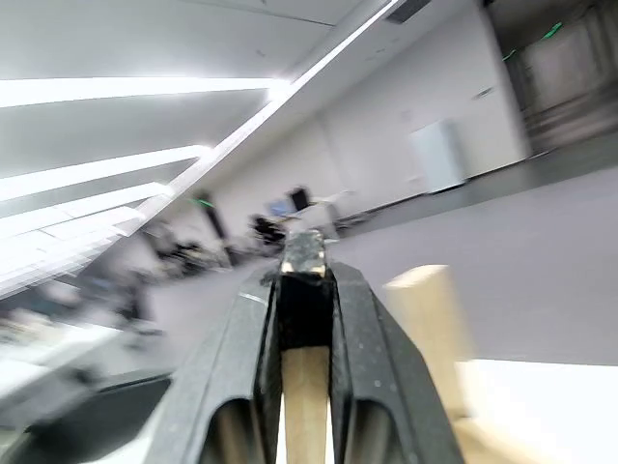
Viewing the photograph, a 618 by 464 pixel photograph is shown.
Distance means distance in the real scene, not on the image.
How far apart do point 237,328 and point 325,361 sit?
2.9cm

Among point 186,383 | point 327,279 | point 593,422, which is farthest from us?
point 593,422

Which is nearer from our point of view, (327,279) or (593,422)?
(327,279)

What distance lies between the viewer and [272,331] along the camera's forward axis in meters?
0.066

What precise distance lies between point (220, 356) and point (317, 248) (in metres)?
0.040

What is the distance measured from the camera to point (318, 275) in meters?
0.074

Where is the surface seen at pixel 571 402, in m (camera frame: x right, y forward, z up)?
(0.280, 0.307, -0.163)

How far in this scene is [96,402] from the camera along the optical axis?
13.5 cm

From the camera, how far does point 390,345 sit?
0.061 m

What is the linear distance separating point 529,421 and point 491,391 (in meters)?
0.055

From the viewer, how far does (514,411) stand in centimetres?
32.6

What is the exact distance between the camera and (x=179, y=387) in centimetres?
5.5

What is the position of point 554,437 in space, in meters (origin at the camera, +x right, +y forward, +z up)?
(0.242, 0.282, -0.185)

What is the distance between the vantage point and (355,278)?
80 mm

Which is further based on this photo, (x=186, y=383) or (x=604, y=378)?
(x=604, y=378)

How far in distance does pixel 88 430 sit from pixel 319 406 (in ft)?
0.399

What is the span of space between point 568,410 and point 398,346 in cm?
37.8

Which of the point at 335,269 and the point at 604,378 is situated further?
the point at 604,378

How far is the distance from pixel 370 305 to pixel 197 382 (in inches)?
1.58

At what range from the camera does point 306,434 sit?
8.8cm

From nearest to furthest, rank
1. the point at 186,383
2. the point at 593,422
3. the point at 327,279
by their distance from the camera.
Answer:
the point at 186,383
the point at 327,279
the point at 593,422

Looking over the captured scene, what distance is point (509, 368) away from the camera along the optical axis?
0.381 meters

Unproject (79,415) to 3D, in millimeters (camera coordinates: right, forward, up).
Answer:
(-104, 132, -76)
